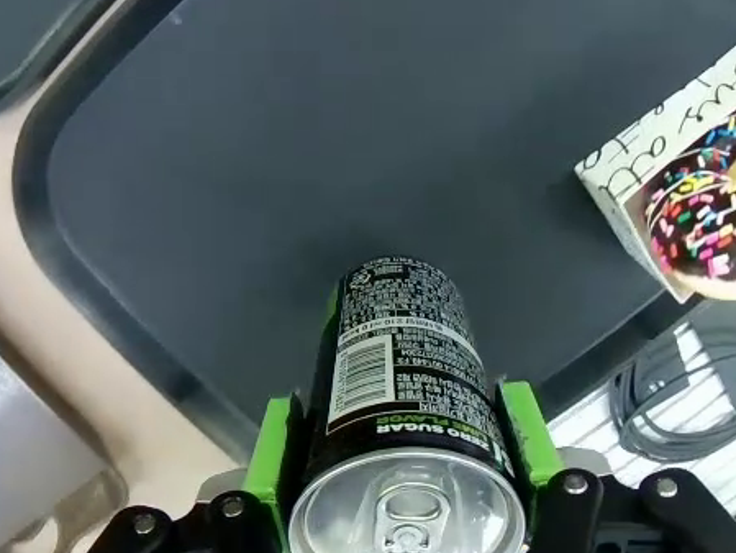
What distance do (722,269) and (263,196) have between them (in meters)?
0.181

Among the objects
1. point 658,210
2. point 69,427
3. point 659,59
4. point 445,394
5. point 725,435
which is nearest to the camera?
point 445,394

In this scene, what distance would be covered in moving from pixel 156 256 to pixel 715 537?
0.240 meters

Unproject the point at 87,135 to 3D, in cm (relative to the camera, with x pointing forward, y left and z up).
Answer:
(23.6, 12.3, 6.1)

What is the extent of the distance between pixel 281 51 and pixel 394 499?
17.9cm

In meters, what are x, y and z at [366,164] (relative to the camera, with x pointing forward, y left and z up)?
(0.242, 0.001, 0.046)

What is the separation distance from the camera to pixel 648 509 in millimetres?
91

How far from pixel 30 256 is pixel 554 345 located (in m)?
0.259

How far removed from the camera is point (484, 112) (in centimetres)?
23.3

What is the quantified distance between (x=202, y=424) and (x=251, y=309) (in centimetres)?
7.1

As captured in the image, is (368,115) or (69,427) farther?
(69,427)

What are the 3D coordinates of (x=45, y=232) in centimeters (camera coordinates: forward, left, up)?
(25.2, 15.2, 1.9)

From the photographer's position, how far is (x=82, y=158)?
9.46 inches

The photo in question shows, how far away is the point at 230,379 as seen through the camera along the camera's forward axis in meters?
0.282

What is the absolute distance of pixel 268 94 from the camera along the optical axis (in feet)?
0.757

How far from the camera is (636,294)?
0.264m

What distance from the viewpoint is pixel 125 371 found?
0.930 ft

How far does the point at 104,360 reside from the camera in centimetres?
28.2

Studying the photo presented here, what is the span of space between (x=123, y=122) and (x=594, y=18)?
202 mm

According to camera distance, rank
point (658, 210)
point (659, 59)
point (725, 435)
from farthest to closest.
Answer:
point (725, 435), point (659, 59), point (658, 210)

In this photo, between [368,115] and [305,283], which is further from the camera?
[305,283]

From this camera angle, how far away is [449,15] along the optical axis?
21.7 centimetres

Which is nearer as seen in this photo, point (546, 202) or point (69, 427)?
point (546, 202)
